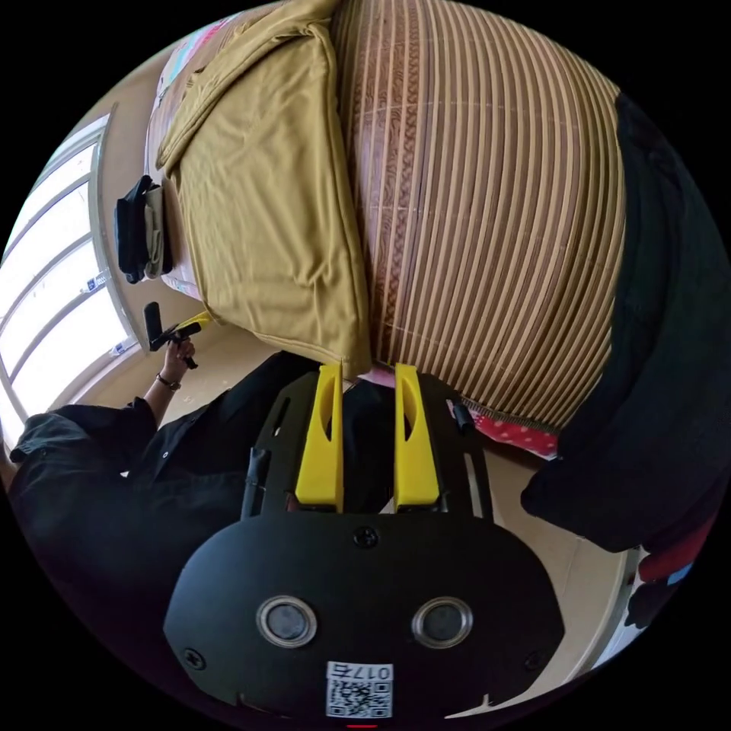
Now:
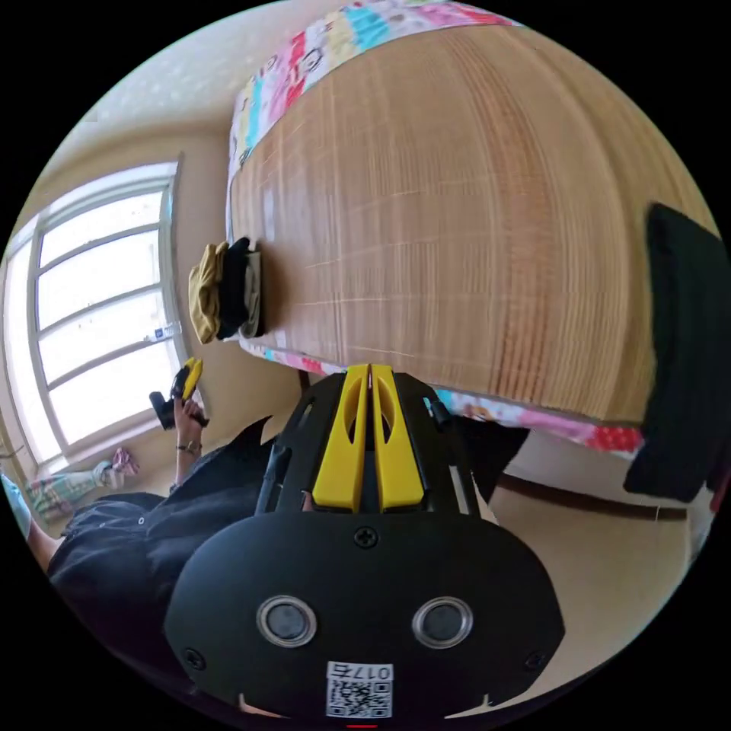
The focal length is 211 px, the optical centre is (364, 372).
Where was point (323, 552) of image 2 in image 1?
on the gripper
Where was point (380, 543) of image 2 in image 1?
on the gripper
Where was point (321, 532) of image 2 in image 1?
on the gripper
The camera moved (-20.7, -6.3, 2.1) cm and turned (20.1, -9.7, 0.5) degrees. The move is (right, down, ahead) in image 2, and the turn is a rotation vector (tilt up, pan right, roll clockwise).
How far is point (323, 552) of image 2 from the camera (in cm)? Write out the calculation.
Match in image 1: it moves with the camera, so can't triangulate
Depth: about 4.0 cm
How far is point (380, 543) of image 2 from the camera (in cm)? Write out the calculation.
Match in image 1: it moves with the camera, so can't triangulate
Depth: about 4.2 cm
